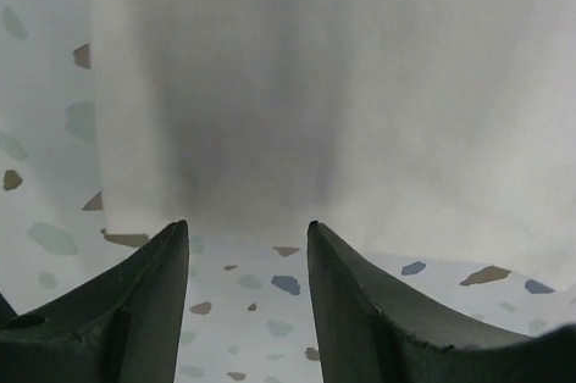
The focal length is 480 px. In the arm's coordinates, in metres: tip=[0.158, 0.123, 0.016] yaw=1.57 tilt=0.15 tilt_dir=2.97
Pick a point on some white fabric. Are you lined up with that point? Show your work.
White fabric: at (388, 57)
Going straight down, the gripper lands at: (244, 200)
Error right in the picture ≈ 0.038 m
Error up in the picture ≈ 0.052 m
Picture right, in the arm's axes = (cos(yaw), sin(yaw)) = (cos(1.57), sin(1.57)) = (0.001, 1.000)
Picture up, in the arm's axes = (-sin(yaw), cos(yaw)) = (-1.000, 0.001)
Move = error right × picture right + error up × picture up = 0.038 × (0.001, 1.000) + 0.052 × (-1.000, 0.001) = (-0.052, 0.038) m
Target = tip + move = (0.158, 0.123) + (-0.052, 0.038) = (0.106, 0.161) m
Length of the move = √((-0.052)² + 0.038²) = 0.064 m
Lined up (within 0.02 m)? 0.064 ≥ 0.02, so no
